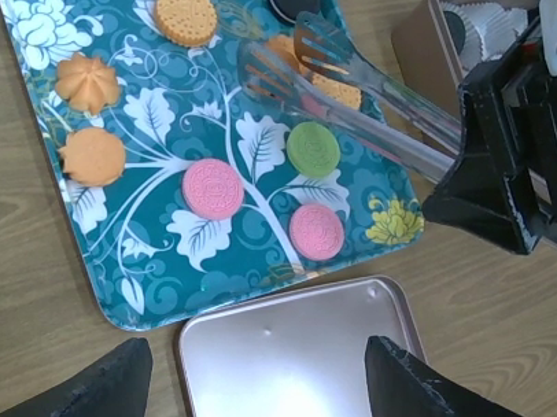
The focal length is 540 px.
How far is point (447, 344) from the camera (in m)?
0.437
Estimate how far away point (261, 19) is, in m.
0.433
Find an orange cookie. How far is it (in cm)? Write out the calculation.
Pixel: (185, 15)
Edges: (156, 1), (214, 30)
Apparent size = sqrt((214 - 156)^2 + (30 - 1)^2) = 65 px
Physical size: about 4.6 cm
Depth = focal length * physical size / apparent size = 540 * 4.6 / 65 = 38.2 cm
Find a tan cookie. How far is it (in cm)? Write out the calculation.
Pixel: (88, 84)
Edges: (58, 77), (120, 92)
Apparent size = sqrt((120 - 58)^2 + (92 - 77)^2) = 64 px
Physical size: about 4.1 cm
Depth = focal length * physical size / apparent size = 540 * 4.1 / 64 = 34.6 cm
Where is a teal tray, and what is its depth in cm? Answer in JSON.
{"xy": [162, 265], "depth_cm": 35.6}
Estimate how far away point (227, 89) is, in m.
0.405
